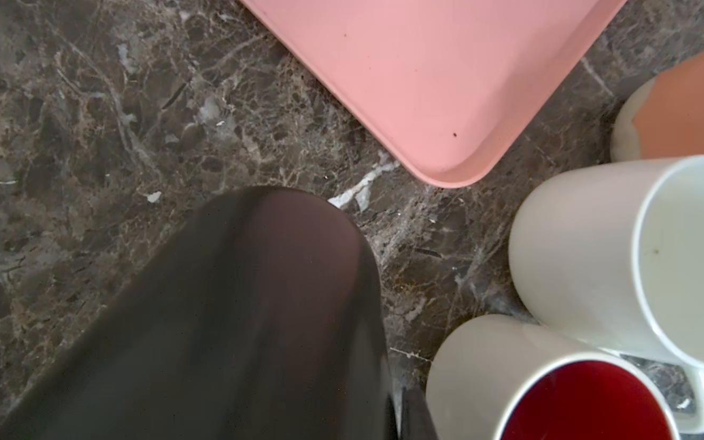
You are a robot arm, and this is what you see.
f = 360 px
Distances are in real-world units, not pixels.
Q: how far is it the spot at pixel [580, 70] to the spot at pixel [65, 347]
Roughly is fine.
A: Approx. 0.33 m
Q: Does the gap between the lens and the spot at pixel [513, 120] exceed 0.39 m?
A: No
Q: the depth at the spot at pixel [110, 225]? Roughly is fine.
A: Approx. 0.20 m
